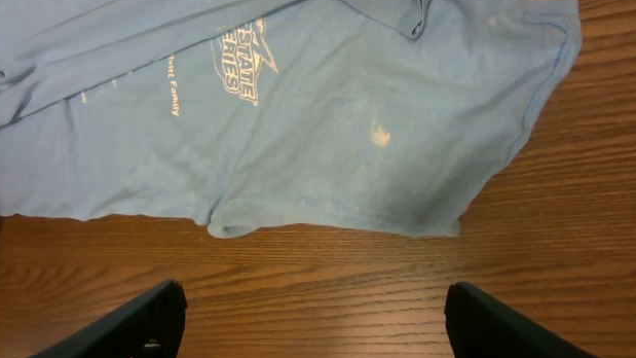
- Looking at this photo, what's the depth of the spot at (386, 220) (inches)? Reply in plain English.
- Along the camera's viewing axis, the spot at (386, 220) is 10.5 inches out.
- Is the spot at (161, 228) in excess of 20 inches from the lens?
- nope
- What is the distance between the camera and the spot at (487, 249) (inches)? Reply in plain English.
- Along the camera's viewing axis, the spot at (487, 249) is 9.8 inches out.
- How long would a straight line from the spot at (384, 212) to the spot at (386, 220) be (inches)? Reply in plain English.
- In the real scene, the spot at (384, 212) and the spot at (386, 220) are separated by 0.3 inches, point to point.
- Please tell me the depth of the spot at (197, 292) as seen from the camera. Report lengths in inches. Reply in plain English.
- The estimated depth of the spot at (197, 292) from the camera is 13.4 inches.
